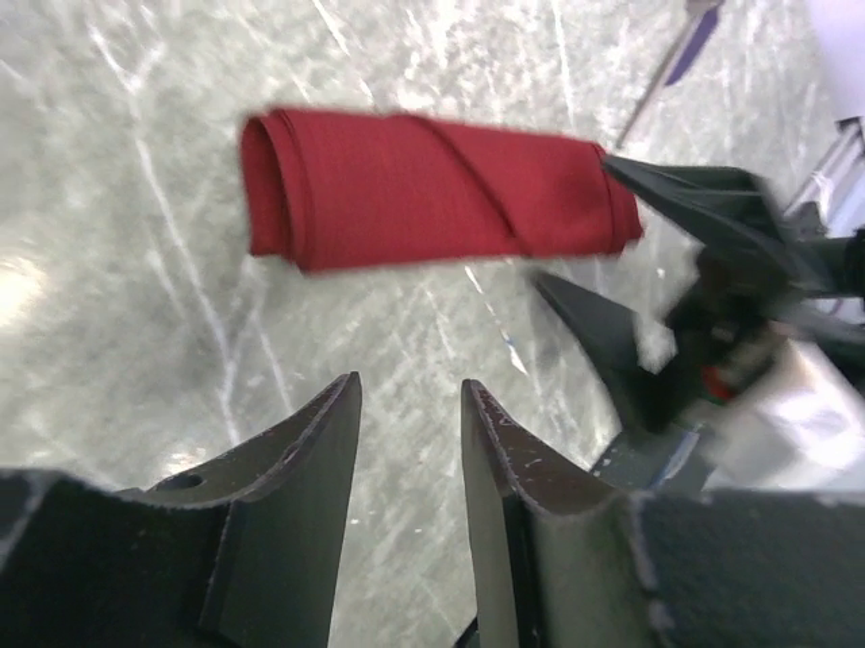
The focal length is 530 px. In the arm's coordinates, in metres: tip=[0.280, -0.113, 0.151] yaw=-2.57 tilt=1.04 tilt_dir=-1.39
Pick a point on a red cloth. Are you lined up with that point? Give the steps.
Red cloth: pixel (346, 189)
Spot straight below the gripper: (269, 369)
Gap right in the picture: about 0.023 m
Gap up in the picture: about 0.086 m
Picture right, in the arm's axes = (cos(yaw), sin(yaw)) = (cos(-2.57), sin(-2.57)) = (-0.841, -0.541)
Picture up, in the arm's axes = (-sin(yaw), cos(yaw)) = (0.541, -0.841)
Move = gap right * picture right + gap up * picture up = 0.023 * (-0.841, -0.541) + 0.086 * (0.541, -0.841) = (0.027, -0.085) m
Goal = tip + move = (0.280, -0.113) + (0.027, -0.085) = (0.307, -0.198) m
Length of the move = sqrt(0.027^2 + (-0.085)^2) = 0.089 m
Lined up (within 0.02 m)? 0.089 >= 0.02, so no
